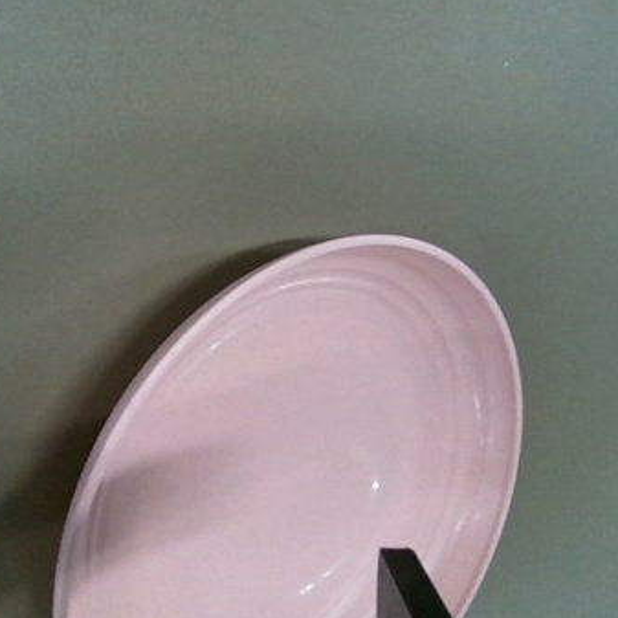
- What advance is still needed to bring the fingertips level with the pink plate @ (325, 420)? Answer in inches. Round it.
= 4
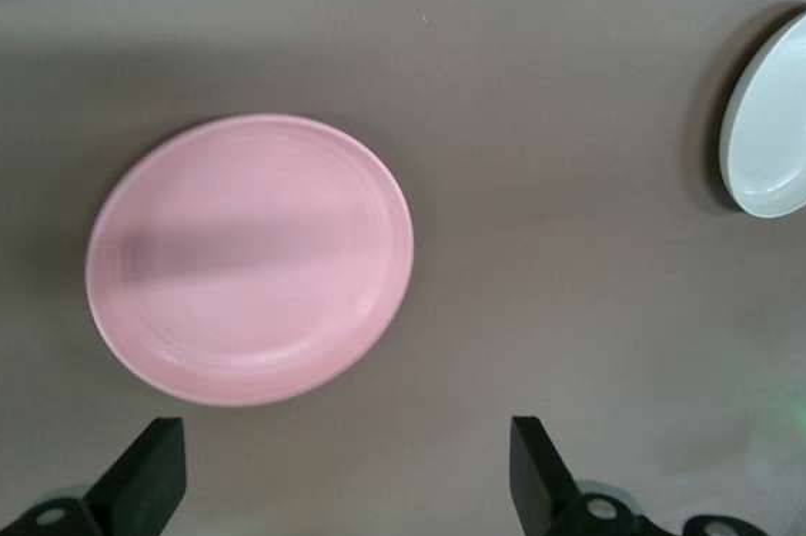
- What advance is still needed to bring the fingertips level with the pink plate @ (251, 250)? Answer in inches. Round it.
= 8
